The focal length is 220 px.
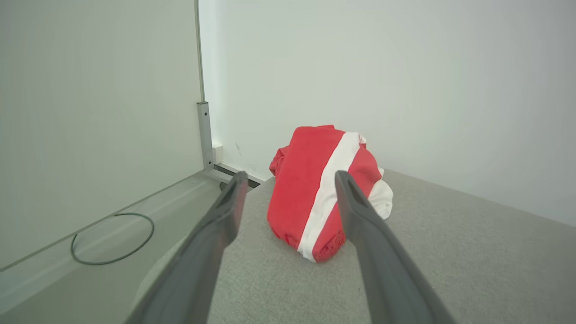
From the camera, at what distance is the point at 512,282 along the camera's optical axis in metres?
0.240

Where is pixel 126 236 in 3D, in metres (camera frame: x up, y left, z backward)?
(-0.207, 0.526, -0.685)

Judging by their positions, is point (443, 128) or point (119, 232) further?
point (119, 232)

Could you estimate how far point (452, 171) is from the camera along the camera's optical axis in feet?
1.948

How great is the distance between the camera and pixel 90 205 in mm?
594

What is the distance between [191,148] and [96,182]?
33.2 cm

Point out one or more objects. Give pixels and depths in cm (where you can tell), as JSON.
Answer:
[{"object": "floor", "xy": [54, 292], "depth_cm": 49.7}, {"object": "black cable", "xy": [104, 263]}]

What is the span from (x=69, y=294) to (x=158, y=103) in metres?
0.575

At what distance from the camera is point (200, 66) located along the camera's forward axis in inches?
31.80

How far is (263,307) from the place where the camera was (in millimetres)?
220

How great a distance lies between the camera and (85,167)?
22.26 inches

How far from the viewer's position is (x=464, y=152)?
1.857 ft

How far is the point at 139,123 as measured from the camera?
2.179 feet

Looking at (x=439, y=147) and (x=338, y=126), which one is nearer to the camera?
(x=439, y=147)

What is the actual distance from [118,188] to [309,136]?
2.081ft

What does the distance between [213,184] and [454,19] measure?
3.232 feet

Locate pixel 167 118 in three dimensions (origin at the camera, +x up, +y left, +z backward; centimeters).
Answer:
(18.6, 42.2, -74.6)

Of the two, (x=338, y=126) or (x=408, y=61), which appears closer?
(x=408, y=61)
